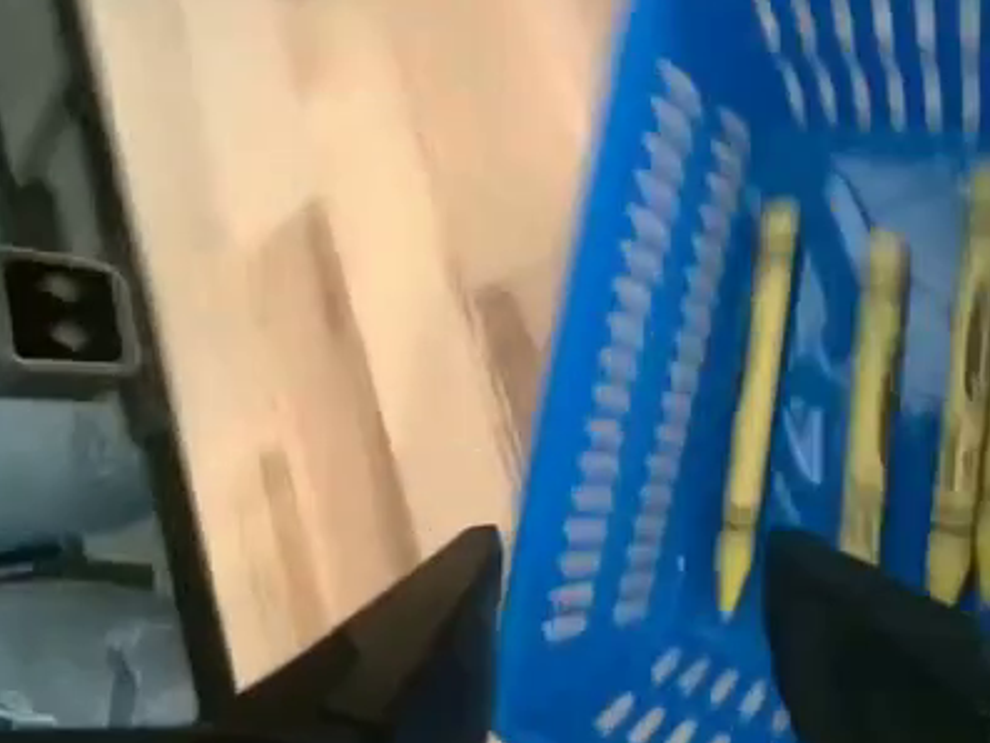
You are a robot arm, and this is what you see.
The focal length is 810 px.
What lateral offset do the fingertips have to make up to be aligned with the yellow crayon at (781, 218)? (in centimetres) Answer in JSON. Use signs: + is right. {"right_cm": 3.8}
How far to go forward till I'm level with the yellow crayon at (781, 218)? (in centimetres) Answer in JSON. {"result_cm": 9.0}
